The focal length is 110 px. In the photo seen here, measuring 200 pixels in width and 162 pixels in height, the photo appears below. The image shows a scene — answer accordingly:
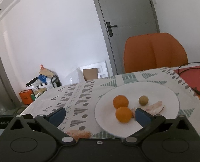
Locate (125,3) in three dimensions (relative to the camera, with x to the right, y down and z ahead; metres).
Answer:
(0.388, -1.169, 1.289)

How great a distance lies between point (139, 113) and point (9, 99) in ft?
10.403

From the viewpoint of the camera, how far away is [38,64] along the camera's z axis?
1.893 m

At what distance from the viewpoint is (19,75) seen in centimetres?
207.7

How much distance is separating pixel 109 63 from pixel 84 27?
69.2 cm

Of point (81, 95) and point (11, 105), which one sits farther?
point (11, 105)

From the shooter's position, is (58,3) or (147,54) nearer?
(147,54)

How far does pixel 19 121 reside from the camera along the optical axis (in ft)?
0.220

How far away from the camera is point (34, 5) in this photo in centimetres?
140.2

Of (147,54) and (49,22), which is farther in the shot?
(49,22)

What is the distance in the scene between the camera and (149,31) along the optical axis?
4.636 feet

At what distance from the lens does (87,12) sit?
1.422 meters

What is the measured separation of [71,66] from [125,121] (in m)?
1.719

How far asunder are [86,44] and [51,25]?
0.745 m

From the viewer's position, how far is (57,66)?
1.856 metres

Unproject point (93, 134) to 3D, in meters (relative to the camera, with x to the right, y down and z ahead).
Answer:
(-0.016, 0.125, 0.231)

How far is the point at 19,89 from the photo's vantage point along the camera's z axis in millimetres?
2203
